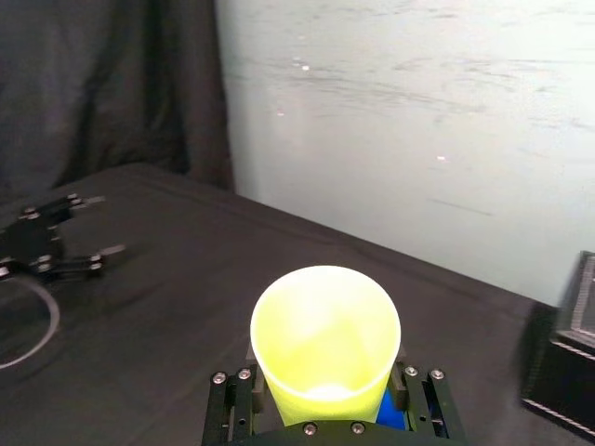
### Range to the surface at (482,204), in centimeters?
67.5

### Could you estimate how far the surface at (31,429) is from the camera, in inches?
12.6

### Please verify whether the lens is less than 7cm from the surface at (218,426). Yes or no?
no

